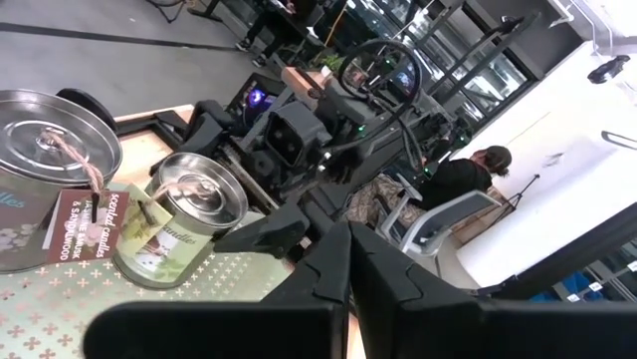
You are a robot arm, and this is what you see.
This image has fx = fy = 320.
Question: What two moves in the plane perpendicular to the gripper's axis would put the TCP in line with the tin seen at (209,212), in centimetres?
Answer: left: 9.7 centimetres, then down: 5.2 centimetres

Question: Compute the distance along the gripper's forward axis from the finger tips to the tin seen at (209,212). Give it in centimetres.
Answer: about 13.1 centimetres

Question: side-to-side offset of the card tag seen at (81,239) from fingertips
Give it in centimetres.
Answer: left: 16.6 centimetres

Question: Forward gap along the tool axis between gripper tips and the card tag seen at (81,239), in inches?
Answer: about 3.3 inches

